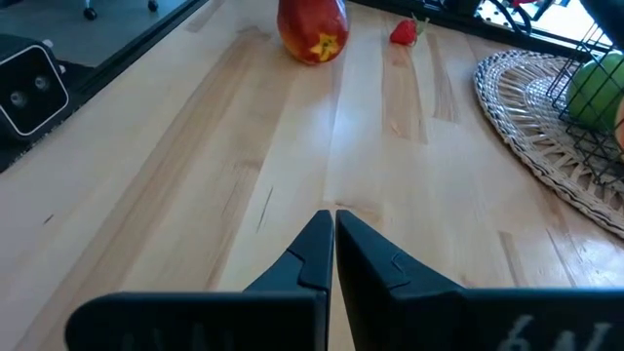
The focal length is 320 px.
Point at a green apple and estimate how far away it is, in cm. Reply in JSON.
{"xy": [590, 76], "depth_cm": 31.9}
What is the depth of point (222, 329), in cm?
3.6
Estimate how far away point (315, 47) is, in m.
0.32
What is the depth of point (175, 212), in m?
0.19
